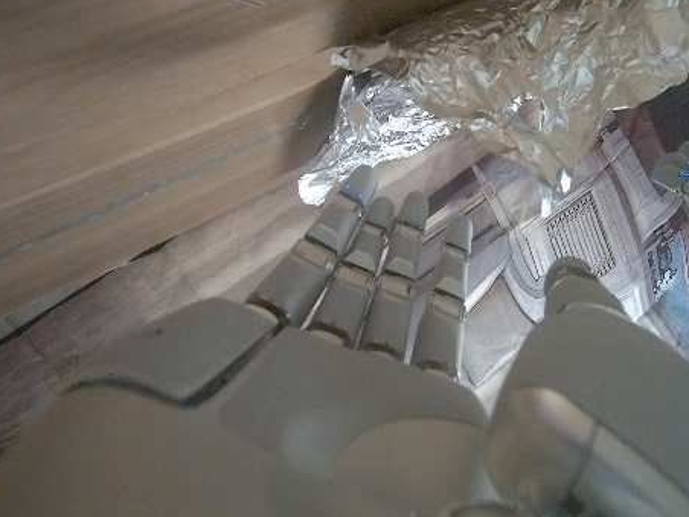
distance from camera to pixel (162, 246)? Reply in plain English. Answer: In camera coordinates, pixel (162, 246) has a depth of 60.7 centimeters.
Depth of pixel (506, 212) from the viewer? Reply in plain English. Answer: The camera sees pixel (506, 212) at a depth of 66.1 centimeters.
Estimate the camera's range to pixel (142, 99). Reply in plain English. Answer: In camera coordinates, pixel (142, 99) has a depth of 21.6 centimeters.
Find the distance between pixel (180, 156) and the camera. Reply in plain English. Answer: Pixel (180, 156) has a depth from the camera of 31.5 centimeters.
Tell me how far into the scene pixel (75, 48) sits, measured from the camera. Reply in plain English. Answer: The photo places pixel (75, 48) at a depth of 16.3 centimeters.
What's the depth to pixel (262, 29)? Reply in plain English. Answer: The camera's distance to pixel (262, 29) comes out to 20.2 centimeters.
